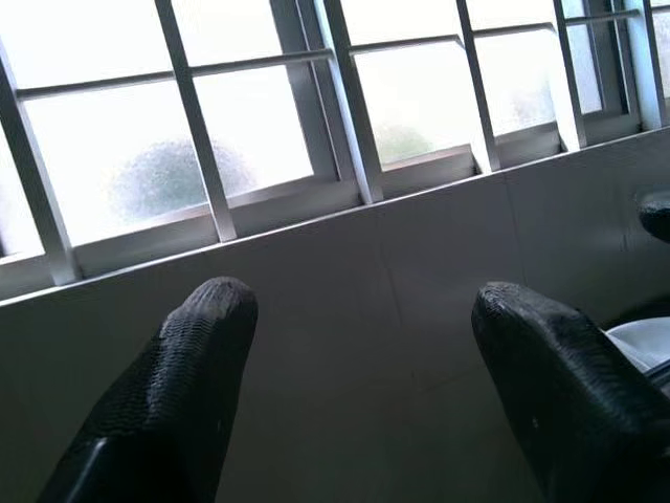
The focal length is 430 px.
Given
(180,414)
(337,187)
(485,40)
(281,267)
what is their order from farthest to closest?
(485,40) → (337,187) → (281,267) → (180,414)

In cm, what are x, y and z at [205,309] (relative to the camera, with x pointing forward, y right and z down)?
(8.2, -2.5, 1.1)

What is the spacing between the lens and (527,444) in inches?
3.21

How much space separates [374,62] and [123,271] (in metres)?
0.42

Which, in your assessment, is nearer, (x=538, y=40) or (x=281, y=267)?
(x=281, y=267)

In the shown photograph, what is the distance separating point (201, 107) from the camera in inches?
19.63

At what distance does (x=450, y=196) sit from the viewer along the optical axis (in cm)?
52.8

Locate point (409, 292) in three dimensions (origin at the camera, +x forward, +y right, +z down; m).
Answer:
(0.507, 0.085, 0.051)

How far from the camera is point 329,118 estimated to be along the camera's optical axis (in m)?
0.55

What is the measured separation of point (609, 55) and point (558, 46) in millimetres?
156

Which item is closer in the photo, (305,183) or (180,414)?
(180,414)

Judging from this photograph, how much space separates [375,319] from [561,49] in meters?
0.55

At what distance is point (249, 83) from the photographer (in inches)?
20.45

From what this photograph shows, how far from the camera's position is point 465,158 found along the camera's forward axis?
0.63 m

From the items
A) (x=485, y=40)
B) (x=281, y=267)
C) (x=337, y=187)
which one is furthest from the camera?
(x=485, y=40)

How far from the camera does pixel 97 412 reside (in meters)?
0.06

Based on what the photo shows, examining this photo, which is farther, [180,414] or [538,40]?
[538,40]

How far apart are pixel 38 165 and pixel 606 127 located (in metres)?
0.88

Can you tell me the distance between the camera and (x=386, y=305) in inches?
19.50

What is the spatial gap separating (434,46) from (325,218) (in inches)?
13.32

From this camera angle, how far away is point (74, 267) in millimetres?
437

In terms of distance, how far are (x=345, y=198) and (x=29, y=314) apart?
1.166 feet

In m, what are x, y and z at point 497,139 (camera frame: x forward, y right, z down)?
(0.667, 0.251, -0.173)
